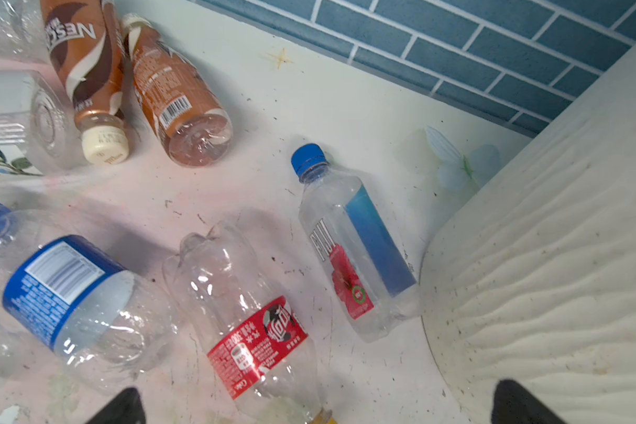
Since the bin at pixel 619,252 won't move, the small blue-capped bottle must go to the right in the image to meet it.
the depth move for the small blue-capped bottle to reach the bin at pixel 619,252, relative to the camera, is closer
